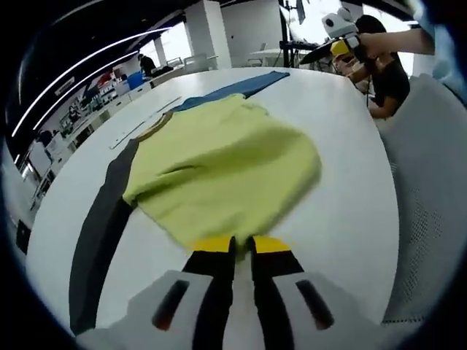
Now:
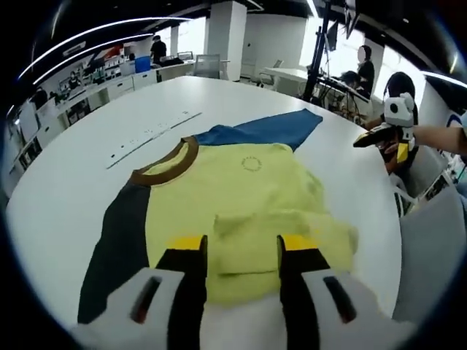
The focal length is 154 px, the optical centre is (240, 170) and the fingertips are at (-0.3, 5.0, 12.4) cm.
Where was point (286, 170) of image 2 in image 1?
[241, 112]
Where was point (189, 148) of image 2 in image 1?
[166, 116]
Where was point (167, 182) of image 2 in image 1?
[149, 137]
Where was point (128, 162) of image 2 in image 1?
[126, 139]
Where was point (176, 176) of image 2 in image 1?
[155, 132]
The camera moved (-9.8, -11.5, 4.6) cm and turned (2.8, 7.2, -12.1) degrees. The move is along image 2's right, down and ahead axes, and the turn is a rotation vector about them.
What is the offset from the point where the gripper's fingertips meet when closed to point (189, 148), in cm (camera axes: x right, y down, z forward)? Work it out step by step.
In image 1: (166, 116)
Lens distortion: too large to triangulate
Estimated depth ~ 26.6 cm
Right of the camera ~ -9.2 cm
Down from the camera ~ -3.9 cm
Offset = (right, down, depth) - fingertips = (-9.2, -3.9, 26.6) - (-0.3, 5.0, 12.4) = (-8.9, -8.9, 14.2) cm
Between the fingers? no
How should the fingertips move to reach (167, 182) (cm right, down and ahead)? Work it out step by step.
In image 1: (149, 137)
Lens distortion: too large to triangulate
Estimated depth ~ 20.8 cm
Right of the camera ~ -10.7 cm
Down from the camera ~ 1.8 cm
Offset = (right, down, depth) - fingertips = (-10.7, 1.8, 20.8) - (-0.3, 5.0, 12.4) = (-10.4, -3.2, 8.4) cm
Between the fingers? no
